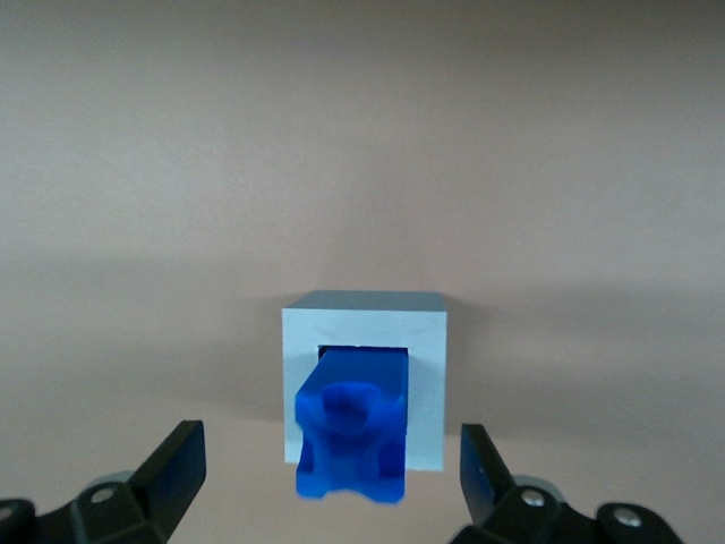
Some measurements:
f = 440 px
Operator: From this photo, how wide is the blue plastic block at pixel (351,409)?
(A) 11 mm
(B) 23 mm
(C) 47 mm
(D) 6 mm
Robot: (C)
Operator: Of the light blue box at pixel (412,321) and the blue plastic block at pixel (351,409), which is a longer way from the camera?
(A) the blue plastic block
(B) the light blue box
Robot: (B)
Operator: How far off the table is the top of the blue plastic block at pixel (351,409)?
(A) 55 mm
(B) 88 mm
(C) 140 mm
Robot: (C)
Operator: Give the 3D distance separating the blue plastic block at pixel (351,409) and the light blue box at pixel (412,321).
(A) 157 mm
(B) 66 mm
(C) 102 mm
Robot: (B)
